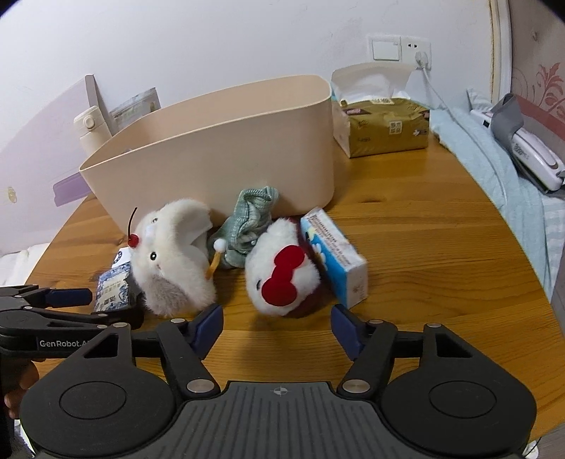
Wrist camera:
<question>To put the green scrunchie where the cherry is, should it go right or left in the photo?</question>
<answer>left</answer>
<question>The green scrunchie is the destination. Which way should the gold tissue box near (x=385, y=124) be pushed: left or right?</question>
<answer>left</answer>
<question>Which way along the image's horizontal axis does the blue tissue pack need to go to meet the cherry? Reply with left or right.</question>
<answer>left</answer>
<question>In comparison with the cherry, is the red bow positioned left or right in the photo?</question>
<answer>right</answer>
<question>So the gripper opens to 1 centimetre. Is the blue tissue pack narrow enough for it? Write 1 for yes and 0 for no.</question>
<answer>0</answer>
